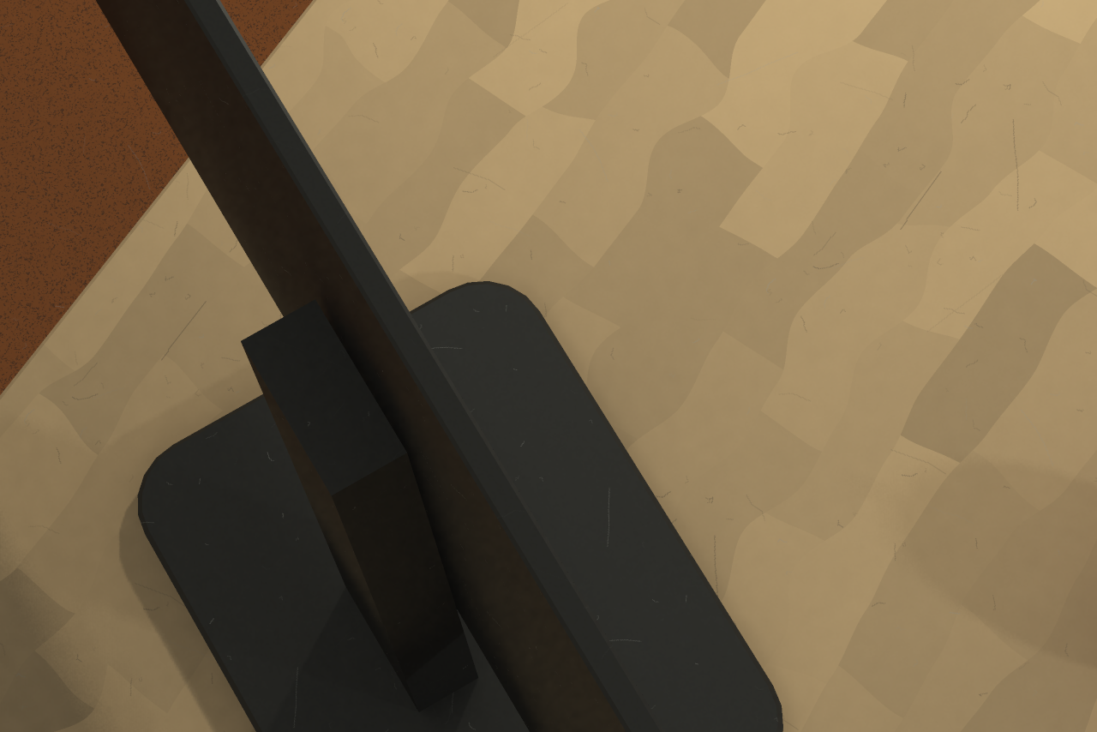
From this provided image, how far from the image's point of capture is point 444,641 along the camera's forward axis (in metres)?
1.146

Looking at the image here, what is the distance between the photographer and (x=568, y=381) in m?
1.247

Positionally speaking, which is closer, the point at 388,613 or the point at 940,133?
the point at 388,613

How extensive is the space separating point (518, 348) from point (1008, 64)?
0.729ft

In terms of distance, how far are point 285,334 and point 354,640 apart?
0.271 metres

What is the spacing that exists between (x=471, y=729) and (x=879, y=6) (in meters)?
0.328

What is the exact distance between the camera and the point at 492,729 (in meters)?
1.205

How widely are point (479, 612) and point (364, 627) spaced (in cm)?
17.7

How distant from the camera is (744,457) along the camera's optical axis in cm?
124.4

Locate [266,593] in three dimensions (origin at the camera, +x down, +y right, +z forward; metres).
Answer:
(0.084, -0.104, 1.226)

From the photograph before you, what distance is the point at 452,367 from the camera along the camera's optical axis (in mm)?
1251

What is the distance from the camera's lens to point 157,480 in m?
1.243

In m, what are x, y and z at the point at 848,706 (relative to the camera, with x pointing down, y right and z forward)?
(0.124, 0.109, 1.210)

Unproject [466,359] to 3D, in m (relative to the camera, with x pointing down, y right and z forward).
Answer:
(-0.002, -0.031, 1.252)

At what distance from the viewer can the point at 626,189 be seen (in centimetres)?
128.2

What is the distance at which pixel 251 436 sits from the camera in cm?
124.7

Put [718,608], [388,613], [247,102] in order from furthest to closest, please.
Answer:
[718,608] → [388,613] → [247,102]

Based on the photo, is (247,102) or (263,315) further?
(263,315)

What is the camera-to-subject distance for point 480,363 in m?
1.251

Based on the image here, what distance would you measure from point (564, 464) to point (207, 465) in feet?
0.438

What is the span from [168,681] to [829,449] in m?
0.260

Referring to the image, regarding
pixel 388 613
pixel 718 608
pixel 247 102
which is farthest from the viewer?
pixel 718 608
